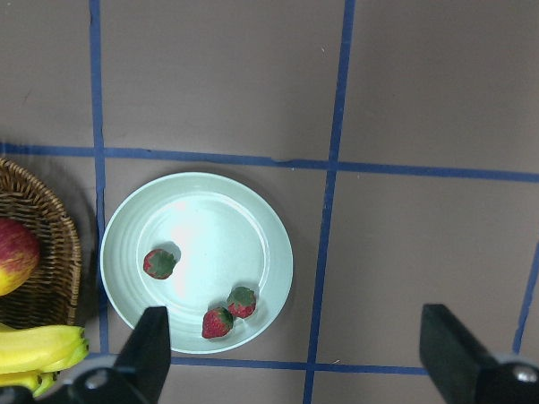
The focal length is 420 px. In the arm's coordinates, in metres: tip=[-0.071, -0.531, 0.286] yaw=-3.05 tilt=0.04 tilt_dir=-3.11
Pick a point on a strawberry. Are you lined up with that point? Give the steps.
Strawberry: pixel (218, 320)
Where the gripper would land: (270, 194)
Gap right in the image: about -0.058 m
Gap up in the image: about -0.128 m
Image right, in the arm's axes = (cos(yaw), sin(yaw)) = (cos(-3.05), sin(-3.05)) = (-0.996, -0.091)
Image up, in the arm's axes = (-sin(yaw), cos(yaw)) = (0.091, -0.996)
Move = gap right * image right + gap up * image up = -0.058 * (-0.996, -0.091) + (-0.128) * (0.091, -0.996) = (0.046, 0.133) m
New position = tip + move = (-0.071, -0.531) + (0.046, 0.133) = (-0.025, -0.398) m
Length of the move = sqrt(0.046^2 + 0.133^2) = 0.141 m
Lined up (within 0.02 m)? 0.141 >= 0.02, so no
